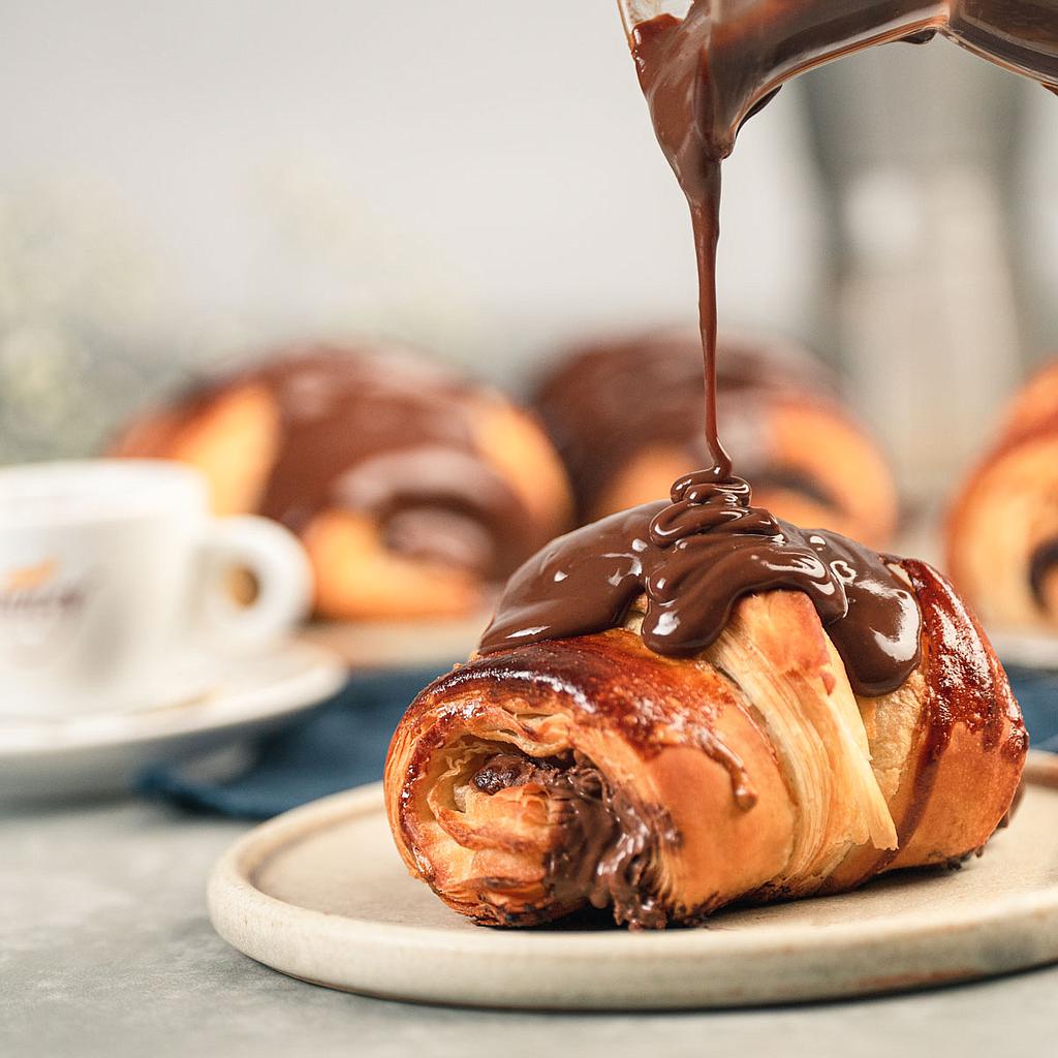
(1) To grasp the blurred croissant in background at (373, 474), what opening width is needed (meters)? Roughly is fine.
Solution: 0.08 meters
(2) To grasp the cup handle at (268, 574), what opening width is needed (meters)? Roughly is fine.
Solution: 0.03 meters
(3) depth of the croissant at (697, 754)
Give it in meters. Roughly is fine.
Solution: 0.41 meters
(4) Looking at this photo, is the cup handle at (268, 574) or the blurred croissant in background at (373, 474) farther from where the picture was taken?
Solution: the blurred croissant in background
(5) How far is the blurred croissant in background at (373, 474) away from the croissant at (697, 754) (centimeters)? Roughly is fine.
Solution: 41 centimeters
